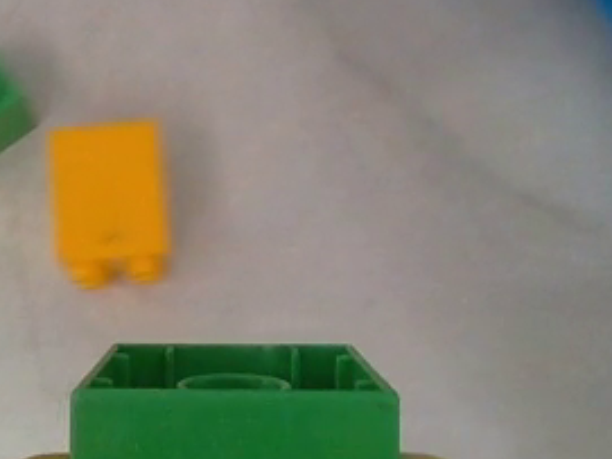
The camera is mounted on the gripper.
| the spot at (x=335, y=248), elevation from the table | 0.0 cm |
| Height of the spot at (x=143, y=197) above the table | 3.1 cm |
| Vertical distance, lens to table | 27.3 cm |
